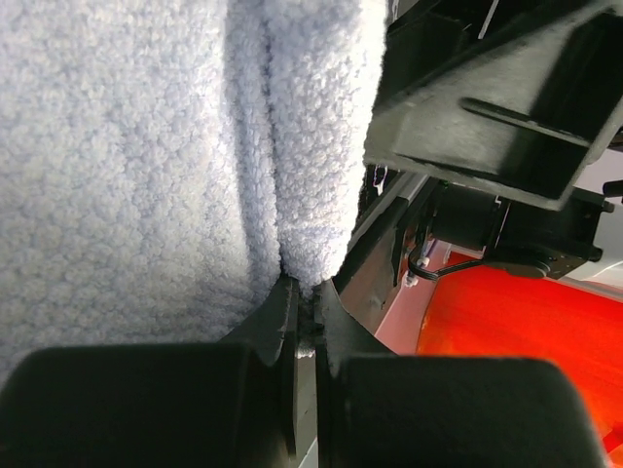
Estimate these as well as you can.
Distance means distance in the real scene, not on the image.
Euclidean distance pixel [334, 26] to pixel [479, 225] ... 320 millimeters
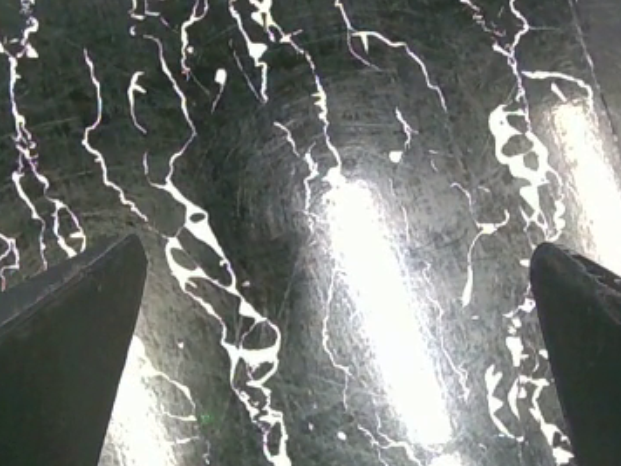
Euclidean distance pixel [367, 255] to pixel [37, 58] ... 174 millimeters
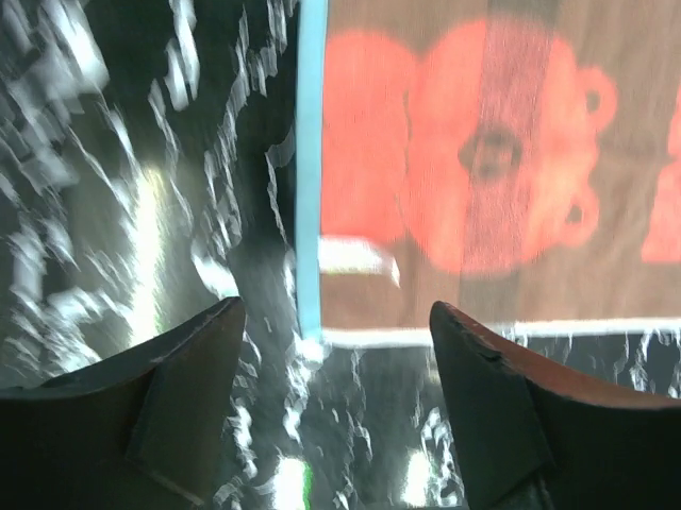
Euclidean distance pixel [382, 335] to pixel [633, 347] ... 222 millimeters
